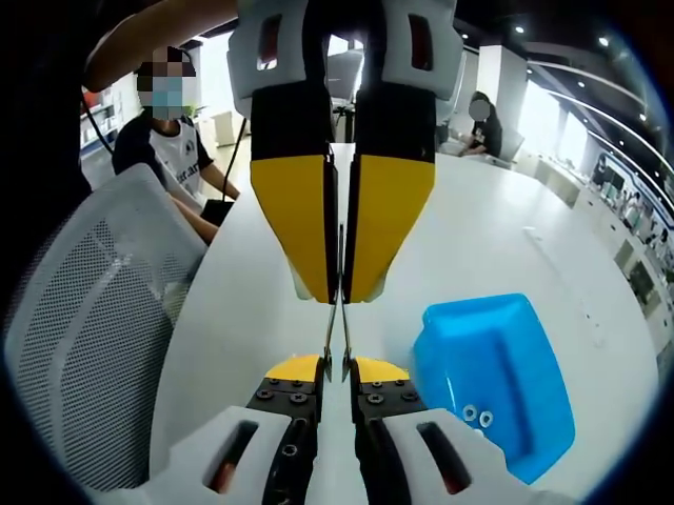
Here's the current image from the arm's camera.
Q: How far away from the viewer does pixel (420, 231) sit (mm)? Roughly is fine. Number only.
A: 311
Q: How far away from the viewer does pixel (180, 162) sit (mm)? Roughly is fine. Number only.
A: 569
Q: How far away from the viewer does pixel (355, 236) sit (mm)? Roughly is fine. Number only.
A: 62
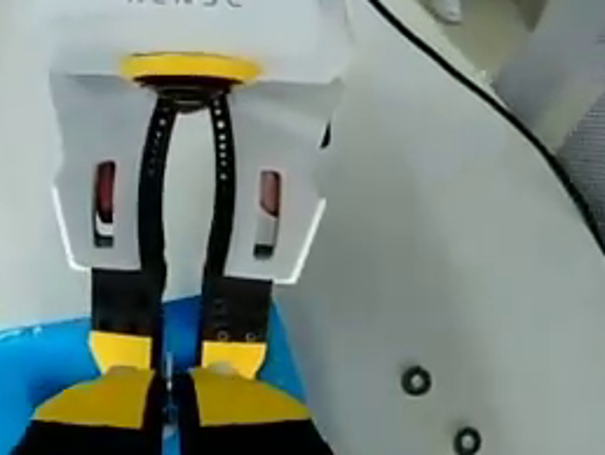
Q: How far away from the viewer does the washers near (467, 439) sit (mm)? Roughly is fine. Number only.
A: 221
Q: How far away from the viewer does the container near (8, 406) sit (mm)? Roughly is fine. Number only.
A: 163
Q: How far away from the viewer does pixel (45, 268) sit (mm)? Roughly is fine. Number only.
A: 234
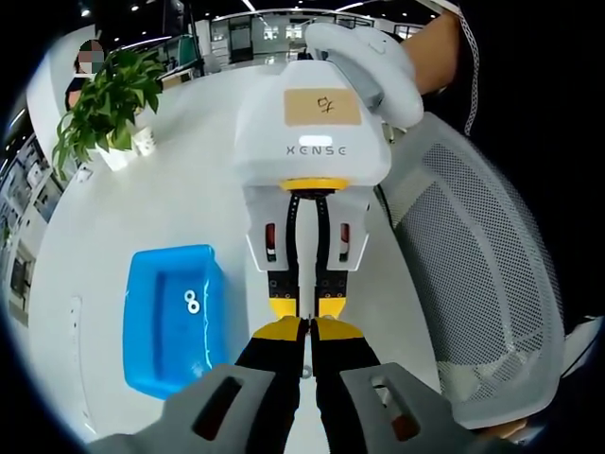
Q: How far away from the viewer does the container near (150, 331) sit (mm)? Roughly is fine. Number only.
A: 165
Q: How far away from the viewer does pixel (465, 246) sit (mm)? Roughly is fine. Number only.
A: 195
Q: How far away from the viewer does pixel (196, 347) sit (mm)? Roughly is fine. Number only.
A: 170
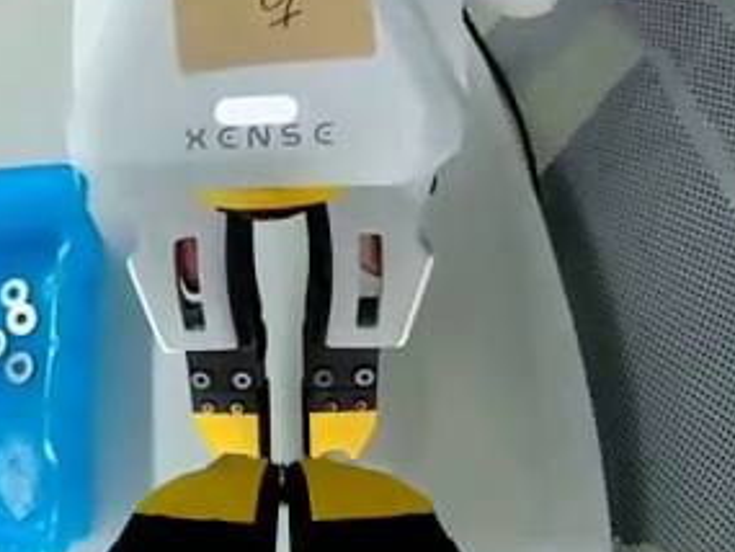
Q: How far away from the viewer does pixel (393, 432) sit (mm)? Roughly is fine. Number only.
A: 237
Q: How far away from the viewer does pixel (29, 442) sit (mm)? Roughly is fine. Number only.
A: 204
Q: How far away from the viewer does pixel (32, 256) sit (mm)? Roughly is fine. Number only.
A: 238
